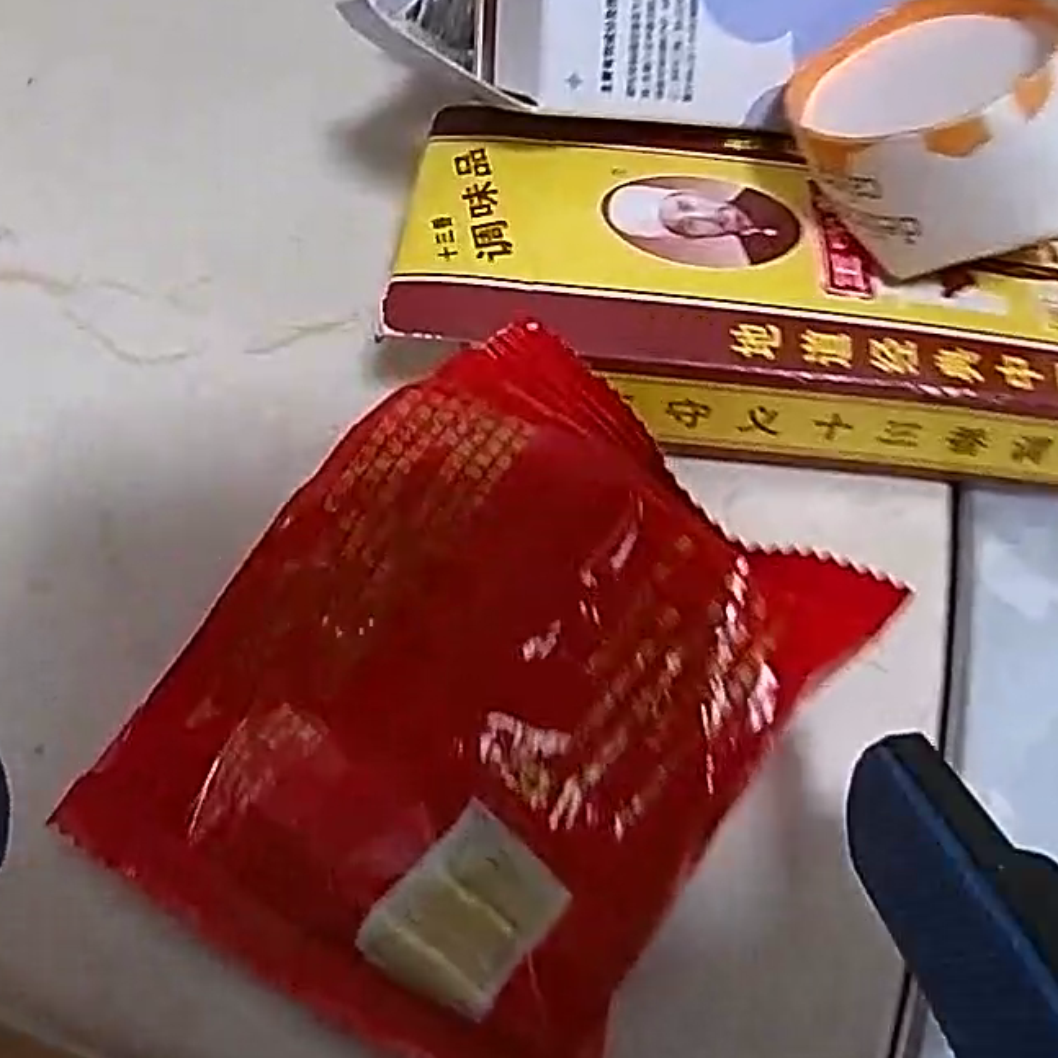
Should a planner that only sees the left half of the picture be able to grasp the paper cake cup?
no
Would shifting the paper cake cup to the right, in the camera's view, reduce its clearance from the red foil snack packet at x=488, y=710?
no
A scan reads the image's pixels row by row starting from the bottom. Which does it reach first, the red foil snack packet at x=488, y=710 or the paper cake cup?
the red foil snack packet
